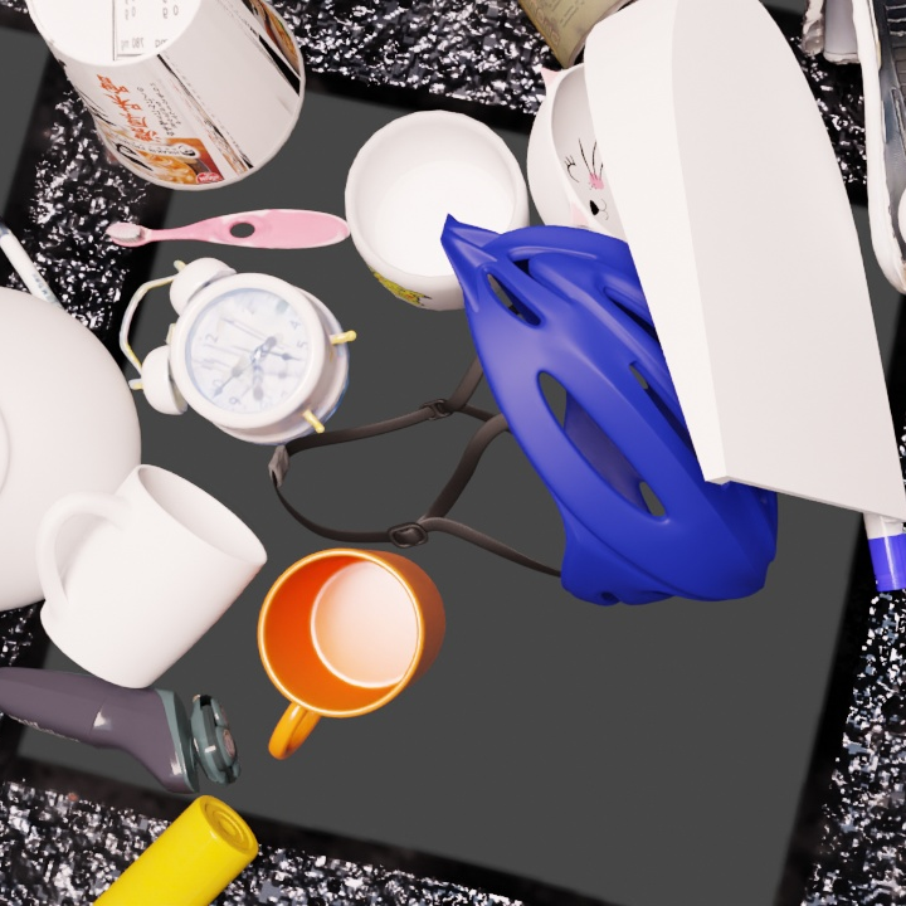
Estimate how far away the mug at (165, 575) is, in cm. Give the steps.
Opposite edges: (205, 491), (53, 643)
Physical span ≈ 10.8 cm
Span in the image = √((205 - 53)² + (643 - 491)²) = 215 px
Focal length ≈ 1150 px
Depth = focal length × physical span / span in the image = 1150 × 10.8 / 215 = 57.8 cm
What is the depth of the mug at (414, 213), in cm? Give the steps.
Opposite edges: (438, 110), (438, 311)
Physical span ≈ 10.6 cm
Span in the image = 311 - 110 = 201 px
Depth = focal length × physical span / span in the image = 1150 × 10.6 / 201 = 60.6 cm
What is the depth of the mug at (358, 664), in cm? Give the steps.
Opposite edges: (297, 560), (297, 749)
Physical span ≈ 9.4 cm
Span in the image = 749 - 560 = 189 px
Depth = focal length × physical span / span in the image = 1150 × 9.4 / 189 = 57.2 cm
